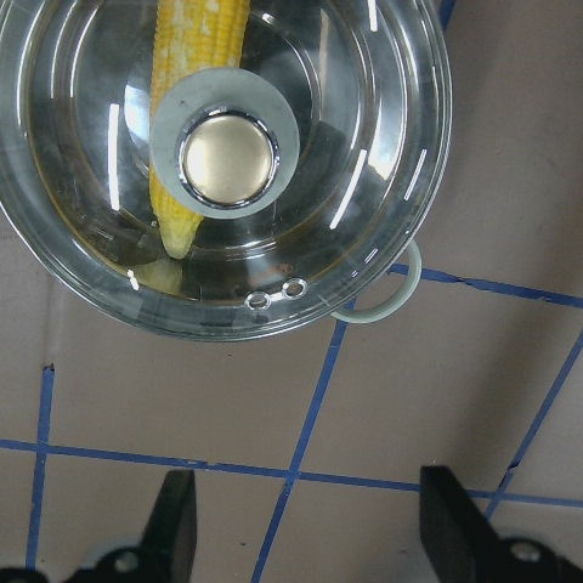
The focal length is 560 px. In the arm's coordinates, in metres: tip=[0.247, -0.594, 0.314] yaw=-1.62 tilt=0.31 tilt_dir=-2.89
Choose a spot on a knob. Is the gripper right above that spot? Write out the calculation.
Knob: at (228, 158)
Where the gripper would land: (249, 248)
Error right in the picture: about -0.014 m
Error up in the picture: about 0.078 m
Picture right, in the arm's axes = (cos(yaw), sin(yaw)) = (cos(-1.62), sin(-1.62)) = (-0.049, -0.999)
Picture up, in the arm's axes = (-sin(yaw), cos(yaw)) = (0.999, -0.049)
Move = error right * picture right + error up * picture up = -0.014 * (-0.049, -0.999) + 0.078 * (0.999, -0.049) = (0.079, 0.010) m
New position = tip + move = (0.247, -0.594) + (0.079, 0.010) = (0.326, -0.584) m
Length of the move = sqrt(0.079^2 + 0.010^2) = 0.080 m
Lined up (within 0.02 m)? 0.080 >= 0.02, so no
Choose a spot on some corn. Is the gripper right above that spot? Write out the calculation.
Corn: at (198, 43)
Where the gripper would land: (249, 248)
Error right in the picture: about -0.025 m
Error up in the picture: about 0.125 m
Picture right, in the arm's axes = (cos(yaw), sin(yaw)) = (cos(-1.62), sin(-1.62)) = (-0.049, -0.999)
Picture up, in the arm's axes = (-sin(yaw), cos(yaw)) = (0.999, -0.049)
Move = error right * picture right + error up * picture up = -0.025 * (-0.049, -0.999) + 0.125 * (0.999, -0.049) = (0.126, 0.019) m
New position = tip + move = (0.247, -0.594) + (0.126, 0.019) = (0.373, -0.575) m
Length of the move = sqrt(0.126^2 + 0.019^2) = 0.127 m
Lined up (within 0.02 m)? 0.127 >= 0.02, so no
